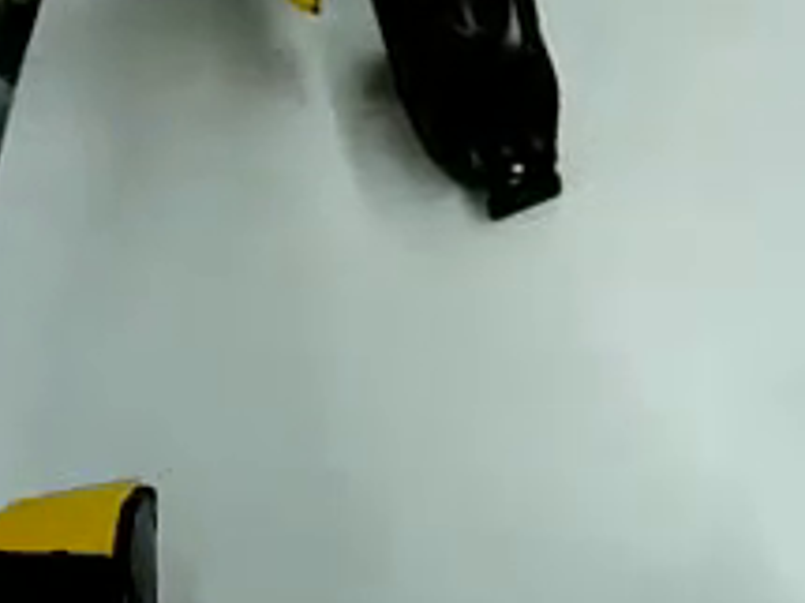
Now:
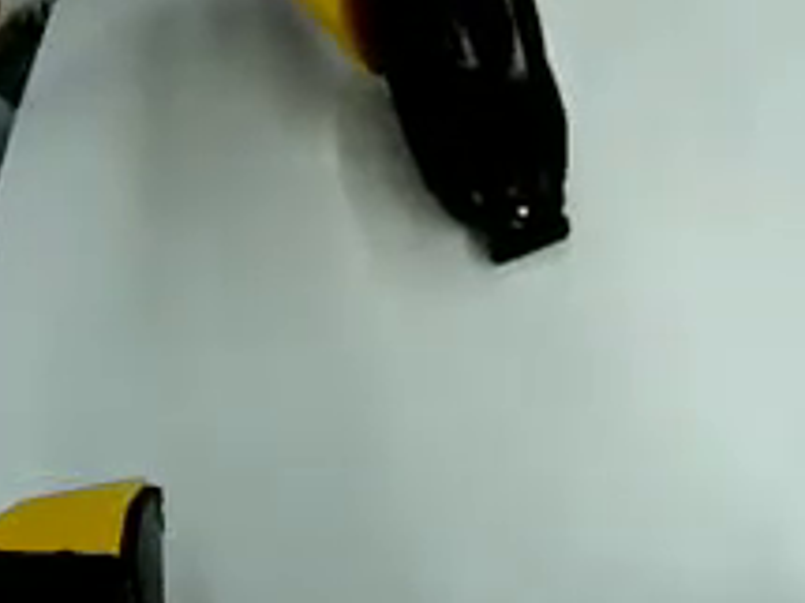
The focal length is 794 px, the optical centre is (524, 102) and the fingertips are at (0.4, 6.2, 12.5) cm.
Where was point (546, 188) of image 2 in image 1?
[539, 149]
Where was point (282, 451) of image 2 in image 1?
[285, 416]
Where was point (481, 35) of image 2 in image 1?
[481, 4]
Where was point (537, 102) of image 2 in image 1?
[532, 74]
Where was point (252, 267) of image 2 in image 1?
[253, 238]
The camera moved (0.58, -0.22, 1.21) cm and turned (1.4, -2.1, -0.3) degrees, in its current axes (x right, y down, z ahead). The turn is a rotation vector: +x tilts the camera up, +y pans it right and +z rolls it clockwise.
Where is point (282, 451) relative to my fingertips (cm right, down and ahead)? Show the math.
Match in image 1: (285, 416)
Lens distortion: too large to triangulate
Depth by eye ≈ 18.1 cm
Right of the camera ≈ -6.1 cm
Down from the camera ≈ 8.8 cm
Offset = (right, down, depth) - fingertips = (-6.1, 8.8, 18.1) - (0.4, 6.2, 12.5) = (-6.5, 2.6, 5.6) cm
Between the fingers? no
